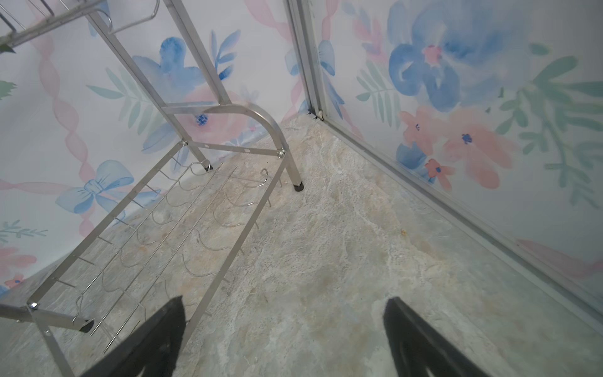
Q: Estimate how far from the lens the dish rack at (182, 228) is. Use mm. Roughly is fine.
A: approximately 388 millimetres
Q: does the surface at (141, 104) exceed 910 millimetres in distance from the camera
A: no
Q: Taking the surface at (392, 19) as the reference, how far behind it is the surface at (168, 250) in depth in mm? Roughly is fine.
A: approximately 110 millimetres
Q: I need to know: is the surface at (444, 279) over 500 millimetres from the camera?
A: no
